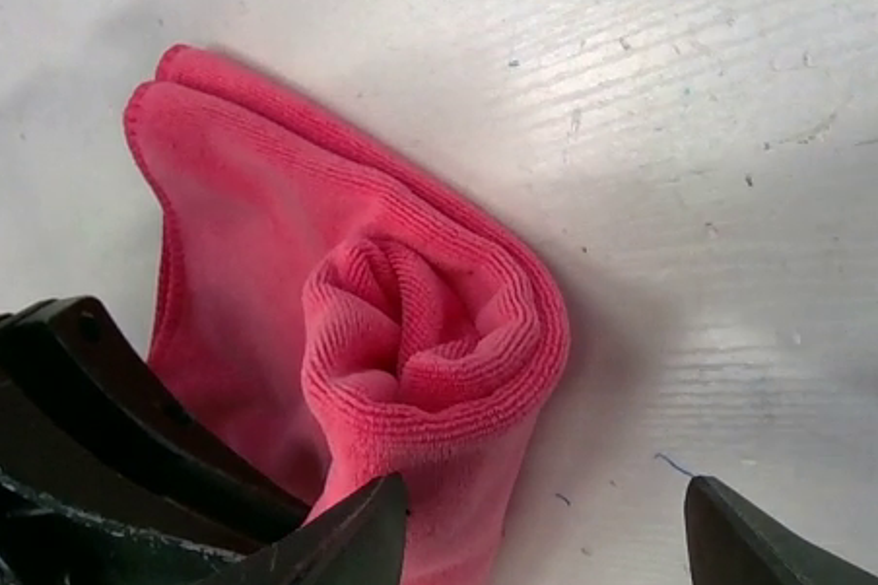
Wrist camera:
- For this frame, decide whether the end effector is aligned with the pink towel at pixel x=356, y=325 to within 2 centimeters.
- No.
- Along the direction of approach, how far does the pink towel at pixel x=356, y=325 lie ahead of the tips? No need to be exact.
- 6 centimeters.
